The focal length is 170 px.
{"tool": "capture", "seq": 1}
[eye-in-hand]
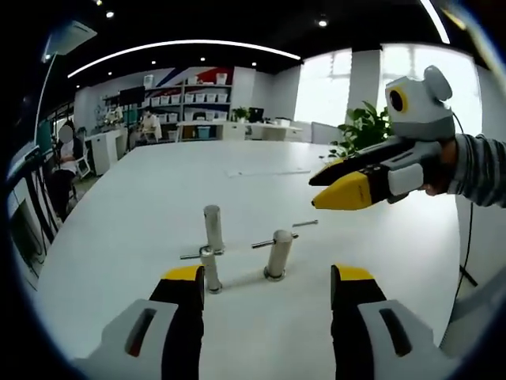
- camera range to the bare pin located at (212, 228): 192 mm
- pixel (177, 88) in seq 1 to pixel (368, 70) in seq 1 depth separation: 1919 mm
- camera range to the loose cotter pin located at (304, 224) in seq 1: 290 mm
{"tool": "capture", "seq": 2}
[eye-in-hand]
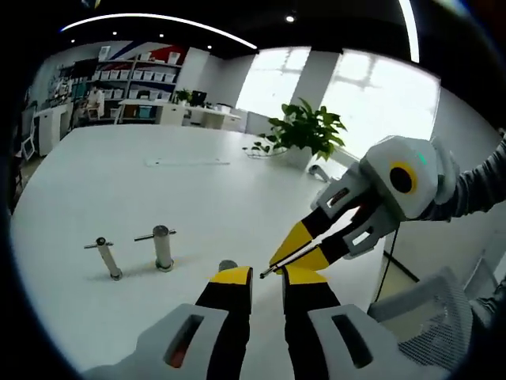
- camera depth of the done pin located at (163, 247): 159 mm
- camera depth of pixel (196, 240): 244 mm
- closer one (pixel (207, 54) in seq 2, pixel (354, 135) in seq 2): pixel (354, 135) in seq 2
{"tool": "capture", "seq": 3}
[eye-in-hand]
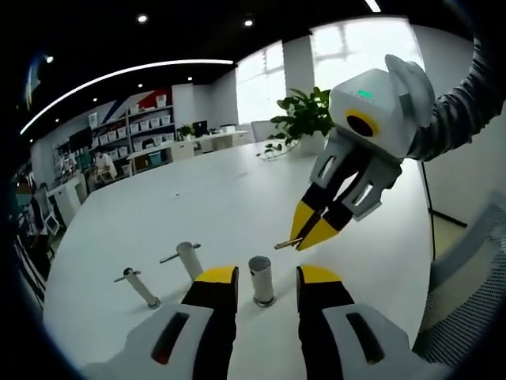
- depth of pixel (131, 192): 517 mm
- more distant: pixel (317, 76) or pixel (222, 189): pixel (317, 76)
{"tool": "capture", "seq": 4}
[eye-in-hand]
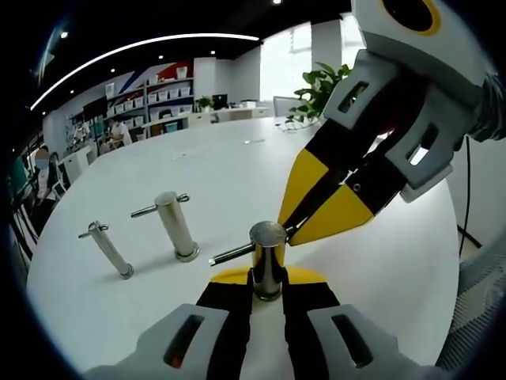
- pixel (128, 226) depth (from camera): 170 mm
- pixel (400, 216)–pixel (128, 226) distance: 389 mm
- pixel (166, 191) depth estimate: 249 mm
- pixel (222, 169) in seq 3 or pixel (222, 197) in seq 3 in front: pixel (222, 197) in seq 3
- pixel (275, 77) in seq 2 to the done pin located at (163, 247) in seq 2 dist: 3880 mm
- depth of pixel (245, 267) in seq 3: 213 mm
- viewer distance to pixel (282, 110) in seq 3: 3003 mm
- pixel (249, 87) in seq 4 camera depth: 4003 mm
